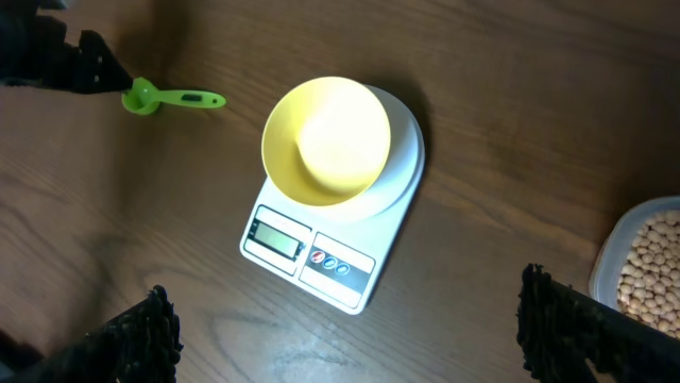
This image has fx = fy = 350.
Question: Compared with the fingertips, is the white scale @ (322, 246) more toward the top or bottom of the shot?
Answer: The white scale @ (322, 246) is nearer the top of the shot than the fingertips.

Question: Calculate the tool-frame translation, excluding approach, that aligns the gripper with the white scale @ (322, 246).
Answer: You'd move 16 mm left and 128 mm down.

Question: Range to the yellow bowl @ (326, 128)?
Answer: Its depth is about 349 mm.

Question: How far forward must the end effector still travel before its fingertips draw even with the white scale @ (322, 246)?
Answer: That'd be 226 mm.

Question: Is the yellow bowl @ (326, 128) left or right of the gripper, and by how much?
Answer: Around 12 mm left.

